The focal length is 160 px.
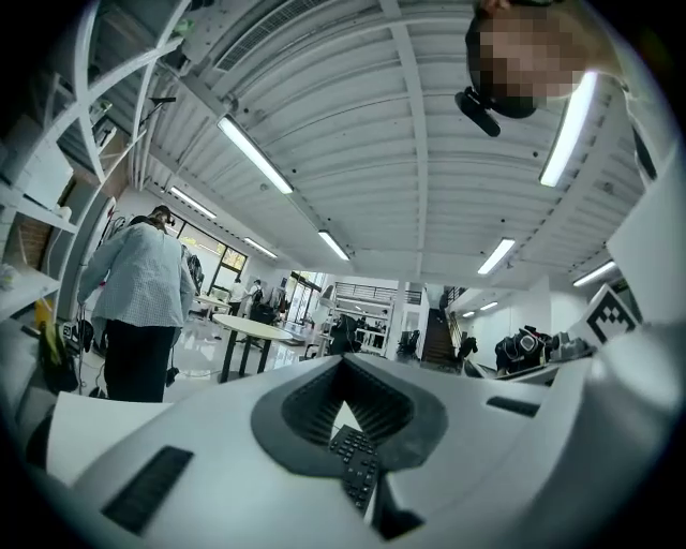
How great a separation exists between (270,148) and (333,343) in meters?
2.498

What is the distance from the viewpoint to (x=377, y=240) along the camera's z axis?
3.510m

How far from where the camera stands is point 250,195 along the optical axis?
2741 millimetres

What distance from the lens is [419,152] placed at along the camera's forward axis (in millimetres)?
1364

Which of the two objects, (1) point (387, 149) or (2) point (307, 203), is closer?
(1) point (387, 149)

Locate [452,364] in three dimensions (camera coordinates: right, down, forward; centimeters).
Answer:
(368.8, 302.5, 437.4)

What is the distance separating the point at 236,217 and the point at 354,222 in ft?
8.922

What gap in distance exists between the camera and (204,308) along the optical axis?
3.692 meters

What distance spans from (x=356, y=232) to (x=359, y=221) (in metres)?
0.385

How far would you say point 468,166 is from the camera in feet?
4.558

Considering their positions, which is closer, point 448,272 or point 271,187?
point 271,187

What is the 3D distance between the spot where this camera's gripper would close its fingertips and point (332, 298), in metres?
0.420

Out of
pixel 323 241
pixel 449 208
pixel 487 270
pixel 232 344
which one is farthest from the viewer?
pixel 323 241

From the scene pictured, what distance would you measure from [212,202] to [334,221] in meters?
2.682

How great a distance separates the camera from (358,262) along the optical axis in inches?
192.57

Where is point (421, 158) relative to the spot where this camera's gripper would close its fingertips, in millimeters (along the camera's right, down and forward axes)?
(842, -1297, 1303)

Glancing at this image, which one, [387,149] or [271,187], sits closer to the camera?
[387,149]

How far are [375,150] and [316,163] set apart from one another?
2.623ft

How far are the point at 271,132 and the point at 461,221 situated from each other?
3060 mm

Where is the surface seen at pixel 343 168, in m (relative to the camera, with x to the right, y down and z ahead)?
(0.013, -1.397, 1.927)

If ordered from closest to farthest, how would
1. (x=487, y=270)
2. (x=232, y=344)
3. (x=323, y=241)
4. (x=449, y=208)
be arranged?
(x=232, y=344), (x=449, y=208), (x=487, y=270), (x=323, y=241)

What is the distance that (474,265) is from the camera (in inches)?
134.24

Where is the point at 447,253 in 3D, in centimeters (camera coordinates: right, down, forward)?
(238.4, -46.0, 328.3)

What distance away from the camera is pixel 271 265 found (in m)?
5.172

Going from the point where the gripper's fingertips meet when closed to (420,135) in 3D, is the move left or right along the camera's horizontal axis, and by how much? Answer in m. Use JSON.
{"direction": "right", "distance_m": 0.743}

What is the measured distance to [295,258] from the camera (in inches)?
190.46

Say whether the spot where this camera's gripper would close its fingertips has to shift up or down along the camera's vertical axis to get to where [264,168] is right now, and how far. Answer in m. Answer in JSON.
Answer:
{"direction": "up", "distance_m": 1.323}
